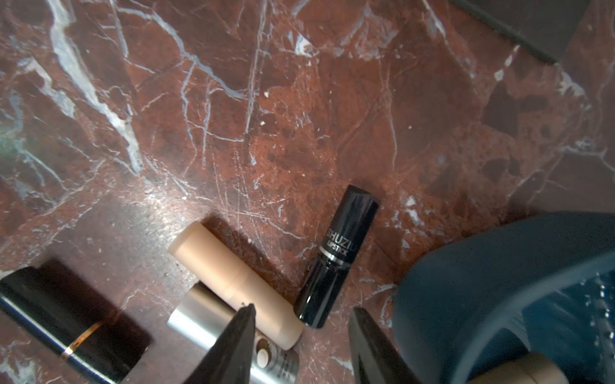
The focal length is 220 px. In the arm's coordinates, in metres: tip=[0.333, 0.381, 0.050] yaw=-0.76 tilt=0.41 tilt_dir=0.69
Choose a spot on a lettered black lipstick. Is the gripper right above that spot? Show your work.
Lettered black lipstick: at (336, 256)
Going straight down, the gripper lands at: (298, 276)
Offset right in the picture ~ 0.020 m
Offset up in the picture ~ 0.019 m
Picture right, in the arm's axes = (cos(yaw), sin(yaw)) = (cos(-0.76), sin(-0.76)) = (0.725, -0.689)
Picture up, in the arm's axes = (-sin(yaw), cos(yaw)) = (0.689, 0.725)
Move = offset right * picture right + offset up * picture up = 0.020 * (0.725, -0.689) + 0.019 * (0.689, 0.725) = (0.028, 0.000) m
New position = tip + move = (0.333, 0.381) + (0.028, 0.000) = (0.361, 0.381) m
Length of the move = sqrt(0.028**2 + 0.000**2) = 0.028 m
Lined up (within 0.02 m)? 0.028 >= 0.02, so no
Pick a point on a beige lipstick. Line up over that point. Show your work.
Beige lipstick: at (232, 282)
Going straight down, the gripper lands at: (298, 276)
Offset right in the picture ~ -0.037 m
Offset up in the picture ~ 0.004 m
Picture right, in the arm's axes = (cos(yaw), sin(yaw)) = (cos(-0.76), sin(-0.76)) = (0.725, -0.689)
Picture up, in the arm's axes = (-sin(yaw), cos(yaw)) = (0.689, 0.725)
Move = offset right * picture right + offset up * picture up = -0.037 * (0.725, -0.689) + 0.004 * (0.689, 0.725) = (-0.024, 0.028) m
New position = tip + move = (0.333, 0.381) + (-0.024, 0.028) = (0.309, 0.409) m
Length of the move = sqrt((-0.024)**2 + 0.028**2) = 0.037 m
Lined up before moving (within 0.02 m)? 0.037 >= 0.02, so no
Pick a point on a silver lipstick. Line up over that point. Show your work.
Silver lipstick: at (200, 319)
Going straight down, the gripper lands at: (298, 276)
Offset right in the picture ~ -0.053 m
Offset up in the picture ~ -0.014 m
Picture right, in the arm's axes = (cos(yaw), sin(yaw)) = (cos(-0.76), sin(-0.76)) = (0.725, -0.689)
Picture up, in the arm's axes = (-sin(yaw), cos(yaw)) = (0.689, 0.725)
Move = offset right * picture right + offset up * picture up = -0.053 * (0.725, -0.689) + (-0.014) * (0.689, 0.725) = (-0.048, 0.026) m
New position = tip + move = (0.333, 0.381) + (-0.048, 0.026) = (0.285, 0.407) m
Length of the move = sqrt((-0.048)**2 + 0.026**2) = 0.055 m
Lined up before moving (within 0.02 m)? 0.055 >= 0.02, so no
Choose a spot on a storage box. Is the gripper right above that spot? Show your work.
Storage box: at (465, 282)
Going straight down, the gripper lands at: (298, 276)
Offset right in the picture ~ 0.070 m
Offset up in the picture ~ 0.016 m, ignoring height (the point only appears below the landing spot because of the viewpoint)
Picture right, in the arm's axes = (cos(yaw), sin(yaw)) = (cos(-0.76), sin(-0.76)) = (0.725, -0.689)
Picture up, in the arm's axes = (-sin(yaw), cos(yaw)) = (0.689, 0.725)
Move = offset right * picture right + offset up * picture up = 0.070 * (0.725, -0.689) + 0.016 * (0.689, 0.725) = (0.062, -0.037) m
New position = tip + move = (0.333, 0.381) + (0.062, -0.037) = (0.395, 0.344) m
Length of the move = sqrt(0.062**2 + (-0.037)**2) = 0.072 m
Lined up (within 0.02 m)? 0.072 >= 0.02, so no
